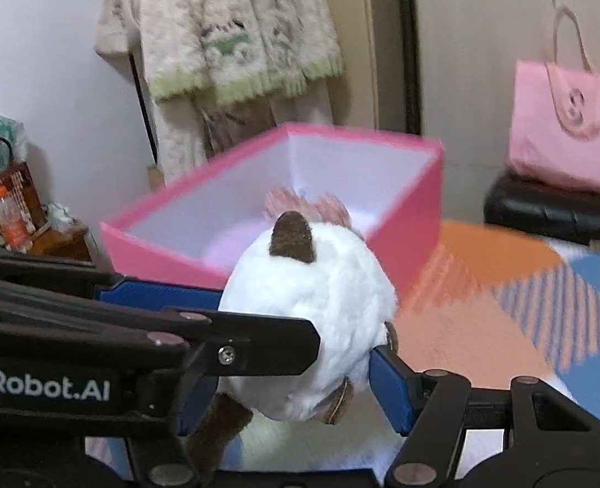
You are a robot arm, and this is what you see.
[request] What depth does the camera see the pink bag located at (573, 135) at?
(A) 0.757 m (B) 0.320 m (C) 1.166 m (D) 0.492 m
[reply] A
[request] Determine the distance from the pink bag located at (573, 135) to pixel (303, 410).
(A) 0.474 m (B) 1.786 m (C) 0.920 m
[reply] C
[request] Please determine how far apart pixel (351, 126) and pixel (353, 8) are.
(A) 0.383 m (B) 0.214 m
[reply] A
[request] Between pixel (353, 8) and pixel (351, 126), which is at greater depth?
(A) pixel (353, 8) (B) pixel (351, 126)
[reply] B
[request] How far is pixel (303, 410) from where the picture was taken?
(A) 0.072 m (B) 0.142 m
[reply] B
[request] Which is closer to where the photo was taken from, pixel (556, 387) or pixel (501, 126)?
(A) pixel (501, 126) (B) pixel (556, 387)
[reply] B
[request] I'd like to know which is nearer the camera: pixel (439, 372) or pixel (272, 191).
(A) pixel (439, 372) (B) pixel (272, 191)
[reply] A
